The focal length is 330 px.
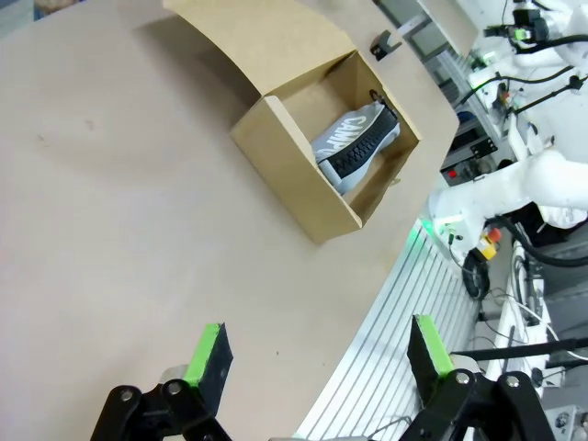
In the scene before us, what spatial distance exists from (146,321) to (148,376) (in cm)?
5.5

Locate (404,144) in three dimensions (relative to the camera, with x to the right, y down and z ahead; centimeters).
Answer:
(18.2, -13.3, 51.8)

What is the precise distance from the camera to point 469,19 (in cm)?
189.2

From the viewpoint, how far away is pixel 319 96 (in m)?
0.52

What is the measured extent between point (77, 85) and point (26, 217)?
16.0 centimetres

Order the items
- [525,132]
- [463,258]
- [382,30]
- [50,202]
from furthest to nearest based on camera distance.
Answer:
[525,132]
[463,258]
[382,30]
[50,202]

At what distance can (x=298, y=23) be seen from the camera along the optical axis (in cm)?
41.6

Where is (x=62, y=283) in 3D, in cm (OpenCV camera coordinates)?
(-21.3, 5.3, 25.4)

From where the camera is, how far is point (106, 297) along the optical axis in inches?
10.85

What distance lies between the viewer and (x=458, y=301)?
2.793 ft

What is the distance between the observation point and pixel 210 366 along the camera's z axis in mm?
107

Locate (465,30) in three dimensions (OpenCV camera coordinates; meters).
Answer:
(1.081, -1.229, 1.659)

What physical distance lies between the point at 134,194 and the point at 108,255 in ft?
0.23

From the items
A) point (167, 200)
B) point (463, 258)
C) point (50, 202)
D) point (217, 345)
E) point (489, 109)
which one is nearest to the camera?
point (217, 345)

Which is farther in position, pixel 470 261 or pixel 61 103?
pixel 470 261

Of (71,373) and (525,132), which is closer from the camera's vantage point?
(71,373)

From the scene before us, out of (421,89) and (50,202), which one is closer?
(50,202)

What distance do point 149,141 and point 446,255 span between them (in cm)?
79.1

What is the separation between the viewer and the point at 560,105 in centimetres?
228.2

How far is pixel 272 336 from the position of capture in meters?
0.37

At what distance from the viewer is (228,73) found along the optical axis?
42.2 cm

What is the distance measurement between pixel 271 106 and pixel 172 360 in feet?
0.91

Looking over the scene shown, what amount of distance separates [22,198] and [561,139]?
148.84 inches
